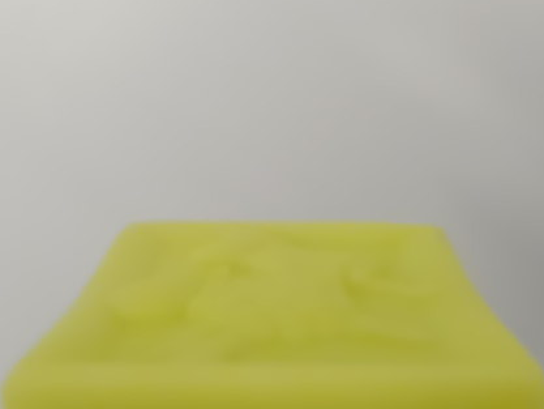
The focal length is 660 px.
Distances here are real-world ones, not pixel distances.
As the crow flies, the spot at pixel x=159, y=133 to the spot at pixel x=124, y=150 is 1.8 cm.
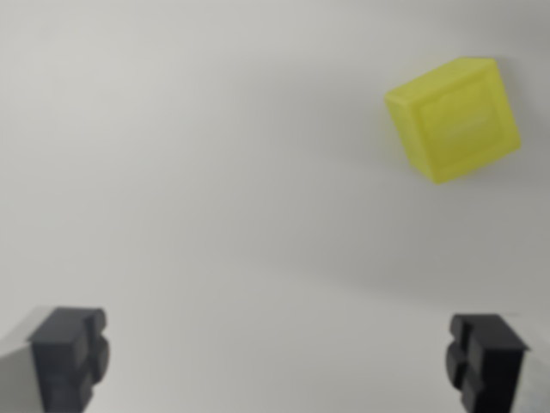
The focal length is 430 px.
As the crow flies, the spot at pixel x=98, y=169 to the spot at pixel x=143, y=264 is 7.9 cm.
